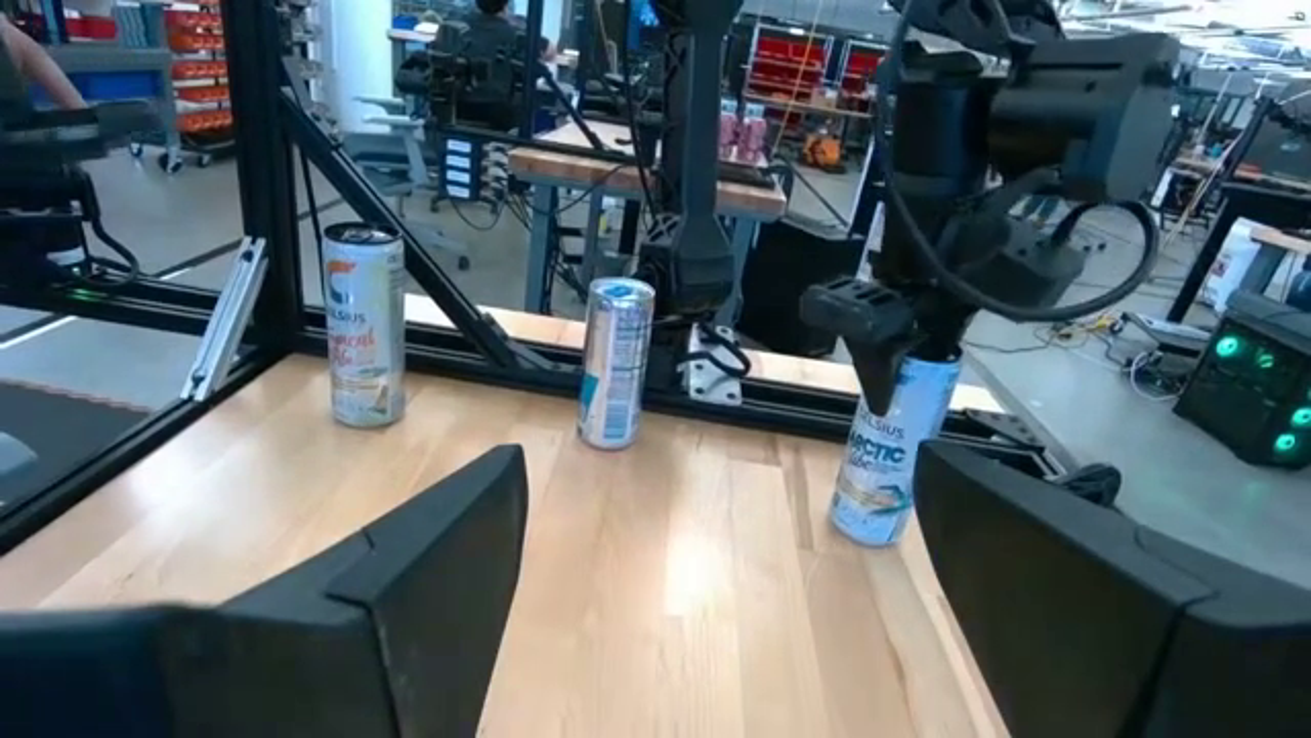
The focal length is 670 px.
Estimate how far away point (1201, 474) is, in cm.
240.7
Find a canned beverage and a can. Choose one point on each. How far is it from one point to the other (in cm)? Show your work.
Canned beverage: at (621, 298), depth ≈ 51.0 cm
Can: at (871, 509), depth ≈ 48.7 cm
Difference in the image plane ≈ 24.2 cm
Depth difference = 51.0 − 48.7 = 2.3 cm
Distance = √(difference in the image plane² + depth difference²) = √(24.2² + 2.3²) = 24.3 cm
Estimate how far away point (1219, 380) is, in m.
2.723
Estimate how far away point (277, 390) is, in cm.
56.8
